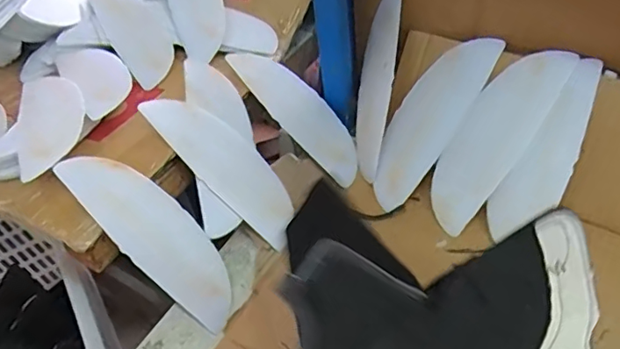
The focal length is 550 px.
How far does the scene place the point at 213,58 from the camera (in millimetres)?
630

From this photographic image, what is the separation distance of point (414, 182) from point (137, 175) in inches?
10.32

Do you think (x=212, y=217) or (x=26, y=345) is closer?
(x=212, y=217)

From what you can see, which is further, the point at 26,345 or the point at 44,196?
the point at 26,345

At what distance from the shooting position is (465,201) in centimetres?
51.5

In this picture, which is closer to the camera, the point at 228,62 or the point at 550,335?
the point at 550,335

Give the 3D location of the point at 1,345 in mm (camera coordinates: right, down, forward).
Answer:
(-371, 206, 662)

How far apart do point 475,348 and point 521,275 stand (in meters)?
0.049

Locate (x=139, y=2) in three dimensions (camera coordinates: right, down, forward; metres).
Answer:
(-0.221, -0.224, 0.713)

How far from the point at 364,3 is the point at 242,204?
0.817ft

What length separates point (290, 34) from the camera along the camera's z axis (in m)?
0.652

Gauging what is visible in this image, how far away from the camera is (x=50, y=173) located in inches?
18.91

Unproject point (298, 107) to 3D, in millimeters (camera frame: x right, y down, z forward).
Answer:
(-13, -75, 613)

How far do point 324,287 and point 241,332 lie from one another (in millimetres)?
262

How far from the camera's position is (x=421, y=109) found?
55.8 cm

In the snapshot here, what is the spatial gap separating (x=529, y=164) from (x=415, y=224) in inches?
4.56

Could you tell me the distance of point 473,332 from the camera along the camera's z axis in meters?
0.309

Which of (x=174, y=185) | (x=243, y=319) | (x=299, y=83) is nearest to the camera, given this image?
(x=243, y=319)

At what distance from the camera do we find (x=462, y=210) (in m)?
0.513

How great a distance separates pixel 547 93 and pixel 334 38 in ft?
0.691

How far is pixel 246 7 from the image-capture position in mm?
706

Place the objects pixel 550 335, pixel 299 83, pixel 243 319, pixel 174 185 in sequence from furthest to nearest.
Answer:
pixel 299 83, pixel 174 185, pixel 243 319, pixel 550 335

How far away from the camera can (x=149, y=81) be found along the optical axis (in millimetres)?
619
